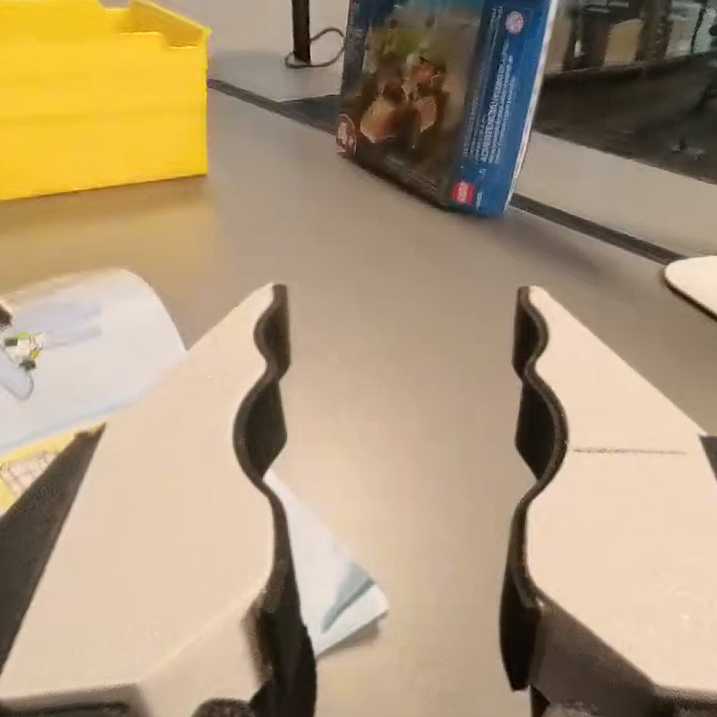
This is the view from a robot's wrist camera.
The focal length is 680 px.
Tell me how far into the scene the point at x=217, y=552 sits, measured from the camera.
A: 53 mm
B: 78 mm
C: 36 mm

B

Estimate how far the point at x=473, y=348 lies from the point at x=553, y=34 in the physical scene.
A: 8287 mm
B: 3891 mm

B

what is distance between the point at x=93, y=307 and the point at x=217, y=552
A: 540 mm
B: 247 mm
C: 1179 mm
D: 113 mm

B

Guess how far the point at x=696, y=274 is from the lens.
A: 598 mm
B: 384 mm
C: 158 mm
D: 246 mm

B

